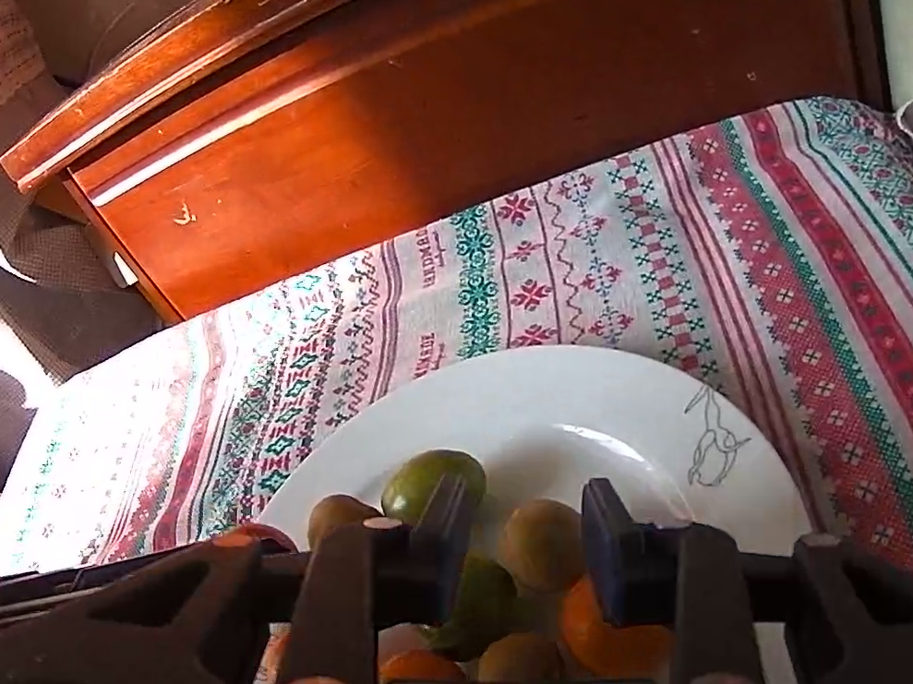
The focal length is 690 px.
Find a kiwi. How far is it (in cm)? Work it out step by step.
Location: (543, 542)
Edge pixels: (534, 500), (545, 596)
Span in the image = √((545 - 534)² + (596 - 500)²) = 97 px
Actual span ≈ 2.8 cm
Depth = focal length × actual span / span in the image = 690 × 2.8 / 97 = 19.9 cm
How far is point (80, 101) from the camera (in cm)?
29.1
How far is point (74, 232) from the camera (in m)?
0.532
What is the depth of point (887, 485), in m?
0.176
